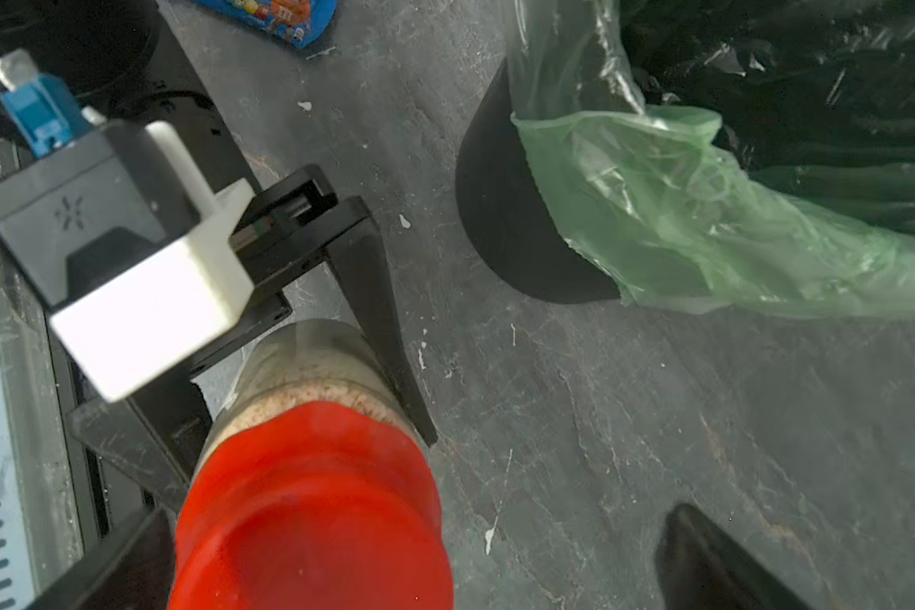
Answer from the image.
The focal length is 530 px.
To line the hand up with the red lid located at (310,557), how far left or right, and how far up or down? Answer in cm.

left: 2.4 cm, down: 2.3 cm

If I'm looking through this camera, how far away is the red lid located at (310,557)? Answer in cm.

11.6 cm

